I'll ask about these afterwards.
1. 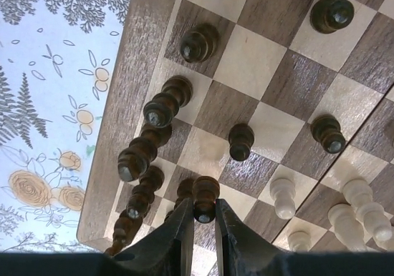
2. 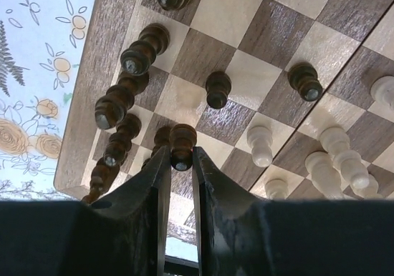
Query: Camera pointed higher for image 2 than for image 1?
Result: no
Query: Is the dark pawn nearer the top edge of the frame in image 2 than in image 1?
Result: yes
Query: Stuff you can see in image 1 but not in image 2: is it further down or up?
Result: up
